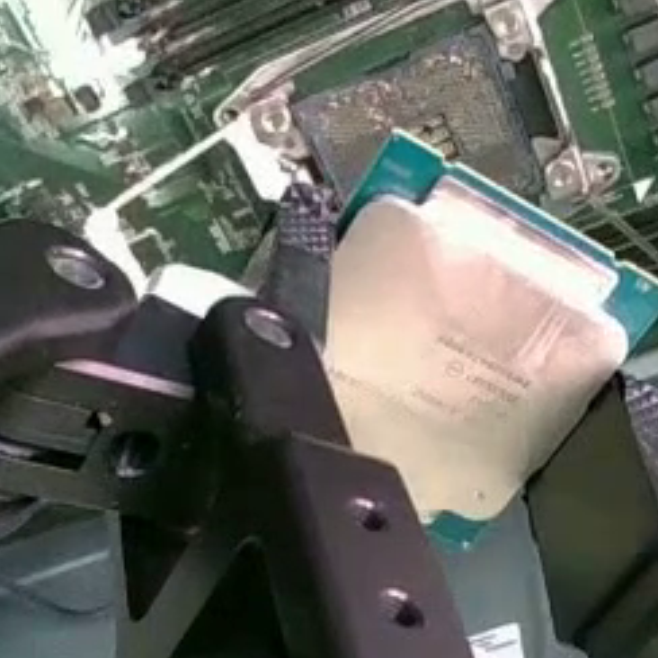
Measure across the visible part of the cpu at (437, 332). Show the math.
Real size ≈ 3.9 cm
Opposite edges: (331, 268), (578, 418)
Apparent size = √((578 − 331)² + (418 − 268)²) = 289 px
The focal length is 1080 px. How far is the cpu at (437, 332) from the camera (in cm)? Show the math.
Distance = focal length × real size ÷ apparent size = 1080 × 3.9 ÷ 289 = 14.6 cm
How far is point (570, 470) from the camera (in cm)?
14.6
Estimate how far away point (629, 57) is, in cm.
29.6
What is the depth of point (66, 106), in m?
0.305
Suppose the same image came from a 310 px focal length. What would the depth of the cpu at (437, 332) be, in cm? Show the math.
Distance = focal length × real size ÷ apparent size = 310 × 3.9 ÷ 289 = 4.2 cm
